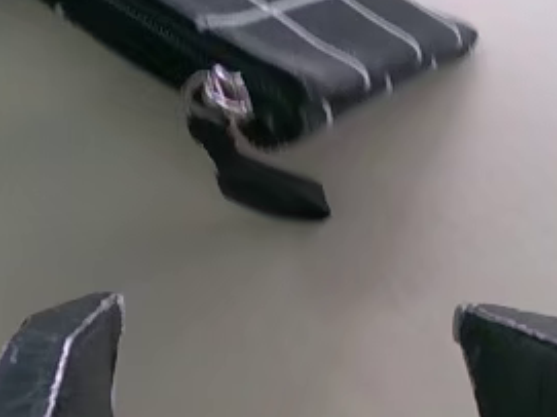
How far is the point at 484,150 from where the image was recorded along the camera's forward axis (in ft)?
0.74

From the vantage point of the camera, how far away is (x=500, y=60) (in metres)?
0.25

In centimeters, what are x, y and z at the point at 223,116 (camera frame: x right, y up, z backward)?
(-1.2, 2.0, -17.9)

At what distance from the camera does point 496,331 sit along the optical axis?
9.2 cm

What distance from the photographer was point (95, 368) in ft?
0.26

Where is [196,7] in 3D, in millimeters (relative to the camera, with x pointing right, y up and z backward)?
(-19, 45, -184)

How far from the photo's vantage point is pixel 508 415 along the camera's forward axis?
8.8cm

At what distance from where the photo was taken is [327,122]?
6.92 inches

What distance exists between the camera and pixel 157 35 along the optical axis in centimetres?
18.3

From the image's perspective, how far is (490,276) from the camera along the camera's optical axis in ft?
0.65

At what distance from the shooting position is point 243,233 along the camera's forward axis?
208 millimetres

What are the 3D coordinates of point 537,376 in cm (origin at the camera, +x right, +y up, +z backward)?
(2.6, -1.7, -8.2)
